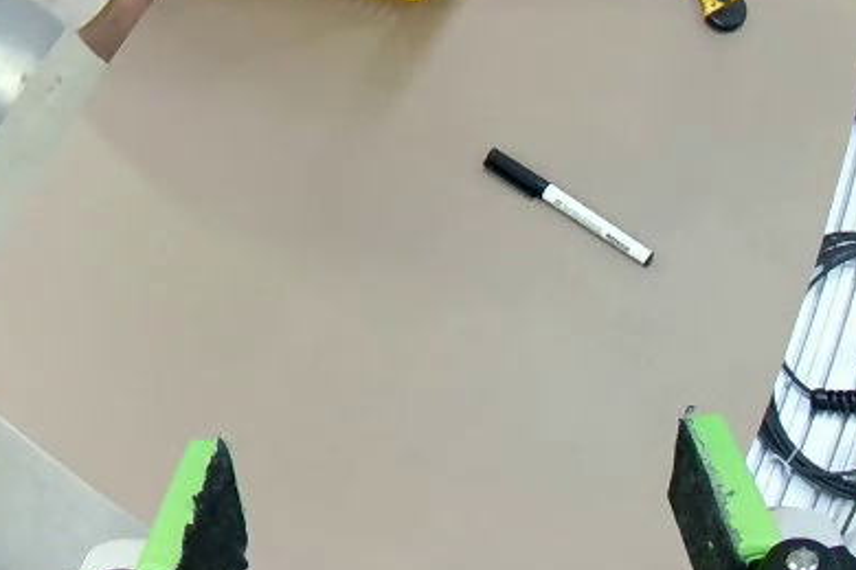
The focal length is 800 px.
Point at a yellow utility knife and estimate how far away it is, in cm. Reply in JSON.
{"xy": [725, 9], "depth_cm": 57.9}
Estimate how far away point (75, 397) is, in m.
0.549
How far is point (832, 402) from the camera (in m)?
0.584
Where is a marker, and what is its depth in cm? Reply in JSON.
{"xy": [505, 167], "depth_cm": 55.6}
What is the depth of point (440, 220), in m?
0.559
